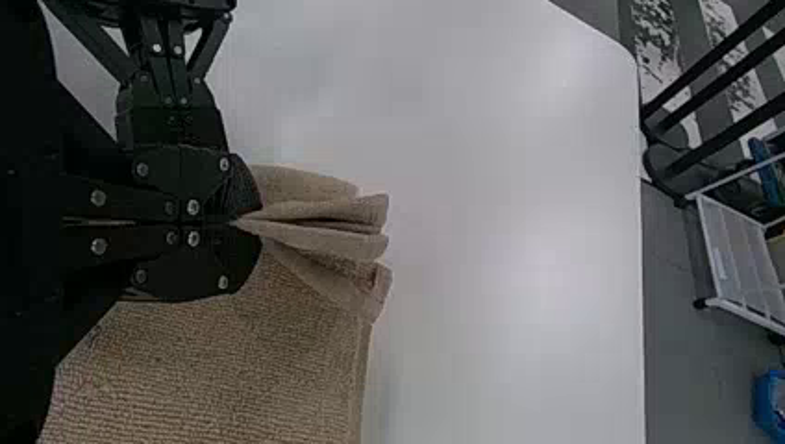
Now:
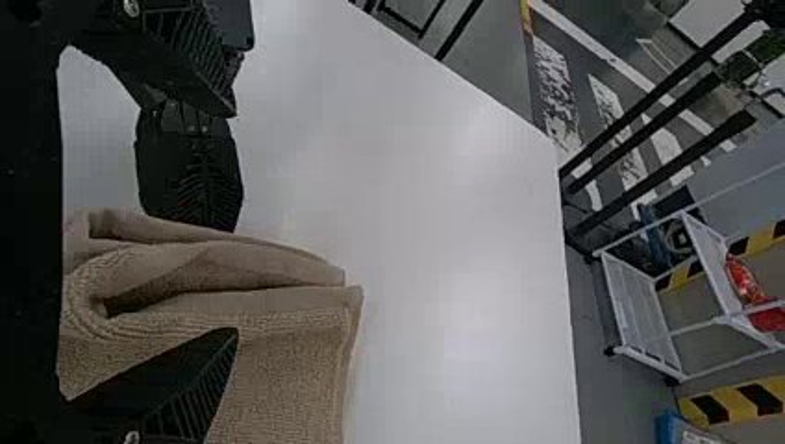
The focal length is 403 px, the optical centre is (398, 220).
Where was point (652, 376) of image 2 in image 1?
[752, 330]
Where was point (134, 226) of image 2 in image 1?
moved
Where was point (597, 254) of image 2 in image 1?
[691, 197]
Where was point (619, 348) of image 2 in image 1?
[712, 300]
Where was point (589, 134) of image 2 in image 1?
[690, 59]
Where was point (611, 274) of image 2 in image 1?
[709, 220]
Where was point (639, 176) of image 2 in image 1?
[754, 105]
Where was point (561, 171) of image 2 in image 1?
[651, 104]
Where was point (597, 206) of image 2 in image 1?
[694, 143]
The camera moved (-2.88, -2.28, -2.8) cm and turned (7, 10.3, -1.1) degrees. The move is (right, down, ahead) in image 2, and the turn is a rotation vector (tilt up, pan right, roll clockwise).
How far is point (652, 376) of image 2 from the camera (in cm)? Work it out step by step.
In image 1: (752, 330)
Lens distortion: small
Without the rotation = (752, 330) rotated by (-7, -10.3, 1.1) degrees = (648, 373)
Parallax in x = 648 - 652 = -4 px, too small to triangulate
Depth by eye ≈ 183.0 cm
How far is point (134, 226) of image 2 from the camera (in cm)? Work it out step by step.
In image 1: it moved, so can't triangulate
Depth by eye ≈ 23.1 cm
